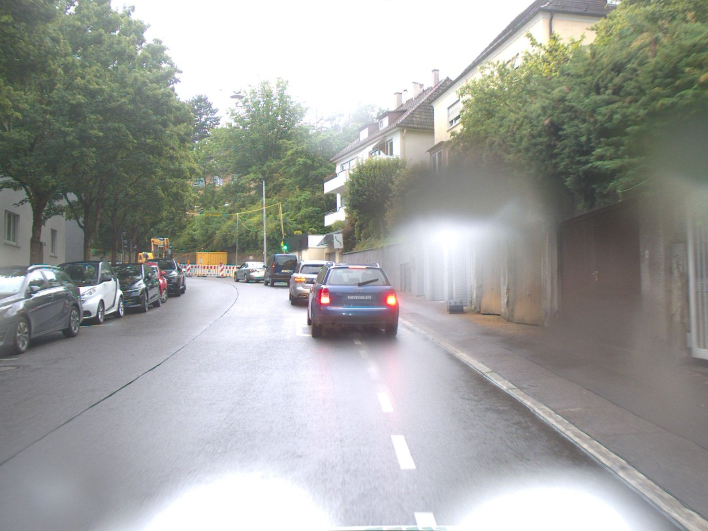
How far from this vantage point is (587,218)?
12.5 metres

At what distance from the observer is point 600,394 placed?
7.81 m

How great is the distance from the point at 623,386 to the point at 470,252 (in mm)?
13013

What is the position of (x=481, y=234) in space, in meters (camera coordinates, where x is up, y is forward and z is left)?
(0.81, 19.51, -3.50)

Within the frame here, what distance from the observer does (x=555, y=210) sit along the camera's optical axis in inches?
555

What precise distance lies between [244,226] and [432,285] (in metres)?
47.0

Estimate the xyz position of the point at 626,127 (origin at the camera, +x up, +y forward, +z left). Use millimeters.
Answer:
(1689, 9018, -3497)

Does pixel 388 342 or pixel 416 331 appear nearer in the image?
pixel 388 342

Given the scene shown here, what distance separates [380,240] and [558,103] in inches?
1105

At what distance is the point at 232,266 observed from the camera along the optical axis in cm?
6483

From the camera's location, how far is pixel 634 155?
29.7 ft

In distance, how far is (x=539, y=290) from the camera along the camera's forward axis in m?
15.4

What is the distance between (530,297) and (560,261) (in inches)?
92.3

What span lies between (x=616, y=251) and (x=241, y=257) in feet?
206

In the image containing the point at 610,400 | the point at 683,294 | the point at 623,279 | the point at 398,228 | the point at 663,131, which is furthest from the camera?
the point at 398,228

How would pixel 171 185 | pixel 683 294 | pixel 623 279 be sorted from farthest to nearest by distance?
pixel 171 185 → pixel 623 279 → pixel 683 294

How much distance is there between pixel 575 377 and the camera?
354 inches

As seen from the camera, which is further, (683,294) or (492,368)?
(492,368)

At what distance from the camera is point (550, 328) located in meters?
14.1

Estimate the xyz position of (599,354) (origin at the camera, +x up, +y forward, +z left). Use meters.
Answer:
(-1.26, 10.46, -3.64)

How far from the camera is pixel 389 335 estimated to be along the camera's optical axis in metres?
14.2

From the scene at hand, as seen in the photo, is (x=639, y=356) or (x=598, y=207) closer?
(x=639, y=356)

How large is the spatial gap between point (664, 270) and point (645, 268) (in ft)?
1.74
